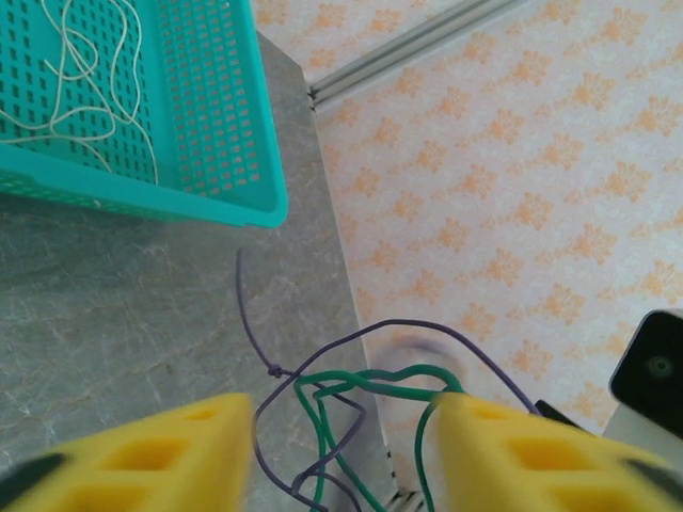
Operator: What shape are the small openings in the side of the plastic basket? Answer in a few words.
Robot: Small and roughly square
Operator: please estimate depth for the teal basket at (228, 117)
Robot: 38.0cm.
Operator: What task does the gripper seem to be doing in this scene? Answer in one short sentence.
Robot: It seems to be sorting cords, moving them to or from a basket.
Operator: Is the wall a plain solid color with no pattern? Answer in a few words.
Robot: No, it has a floral pattern
